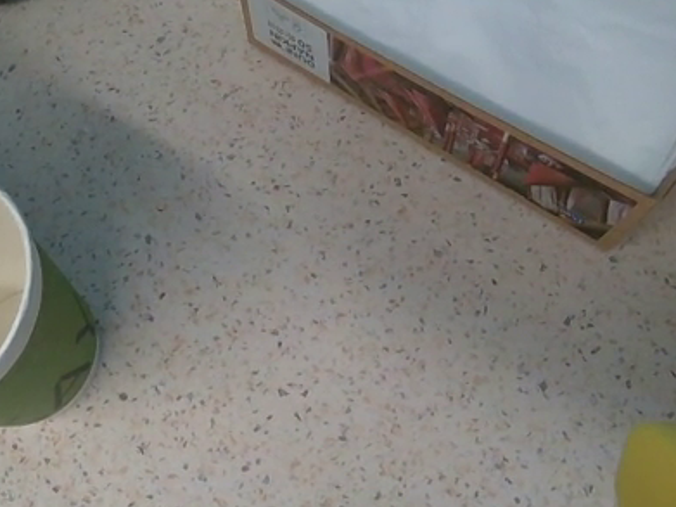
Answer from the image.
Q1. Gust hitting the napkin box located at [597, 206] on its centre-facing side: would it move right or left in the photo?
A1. Right.

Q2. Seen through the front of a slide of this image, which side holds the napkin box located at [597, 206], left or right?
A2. Right.

